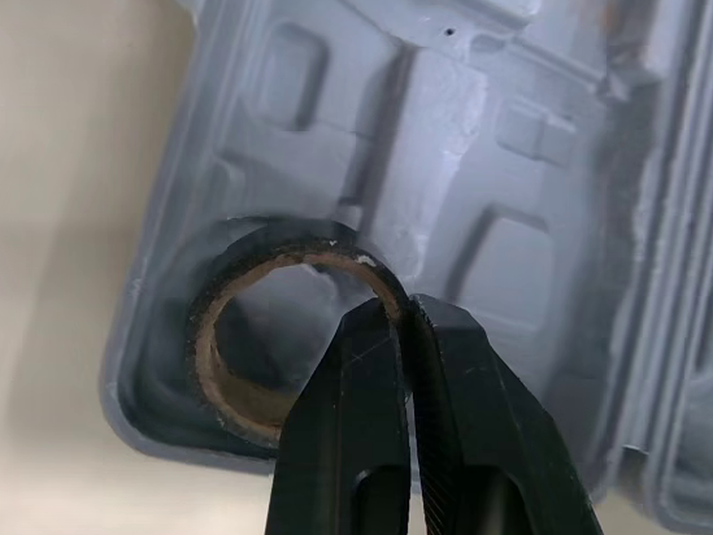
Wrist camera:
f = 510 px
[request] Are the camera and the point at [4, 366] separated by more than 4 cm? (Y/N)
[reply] Y
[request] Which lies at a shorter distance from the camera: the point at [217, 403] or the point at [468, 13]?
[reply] the point at [217, 403]
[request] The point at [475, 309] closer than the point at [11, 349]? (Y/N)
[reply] N
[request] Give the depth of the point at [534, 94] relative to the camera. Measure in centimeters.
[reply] ~13.3 cm
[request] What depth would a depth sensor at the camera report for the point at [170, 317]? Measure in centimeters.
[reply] ~9.9 cm
